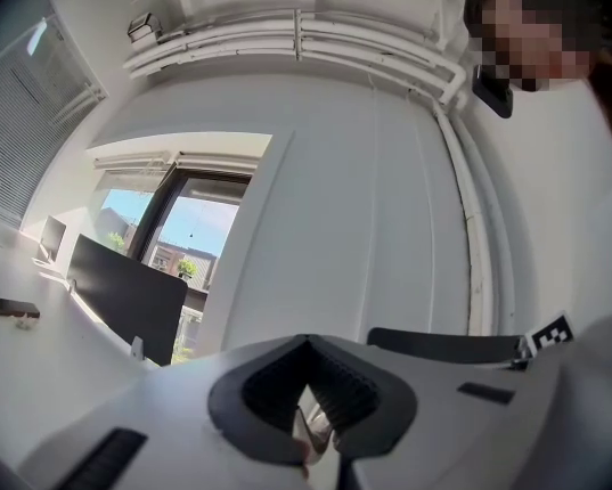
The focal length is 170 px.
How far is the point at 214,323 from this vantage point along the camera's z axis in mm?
507

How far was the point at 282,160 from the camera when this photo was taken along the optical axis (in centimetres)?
75.0

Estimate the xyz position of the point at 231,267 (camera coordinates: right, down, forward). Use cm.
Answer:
(-26.0, 7.7, 57.3)

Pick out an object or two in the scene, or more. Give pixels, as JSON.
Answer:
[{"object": "panel", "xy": [129, 295]}]

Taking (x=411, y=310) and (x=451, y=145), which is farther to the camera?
(x=451, y=145)

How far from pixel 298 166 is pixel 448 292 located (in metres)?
0.861

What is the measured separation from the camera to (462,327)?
1.763 feet

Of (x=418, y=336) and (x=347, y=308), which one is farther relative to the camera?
(x=347, y=308)

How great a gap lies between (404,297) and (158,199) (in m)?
1.497

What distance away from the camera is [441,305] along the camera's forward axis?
0.568 m

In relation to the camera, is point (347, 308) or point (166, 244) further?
point (166, 244)

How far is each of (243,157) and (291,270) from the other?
0.776 m

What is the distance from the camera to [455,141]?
828 mm

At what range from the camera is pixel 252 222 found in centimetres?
63.2

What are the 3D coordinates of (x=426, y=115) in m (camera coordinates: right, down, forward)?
(0.952, -1.039, 1.010)

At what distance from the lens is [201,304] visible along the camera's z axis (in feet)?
2.516

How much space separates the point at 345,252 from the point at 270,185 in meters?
0.412

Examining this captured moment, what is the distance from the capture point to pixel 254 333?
20.62 inches
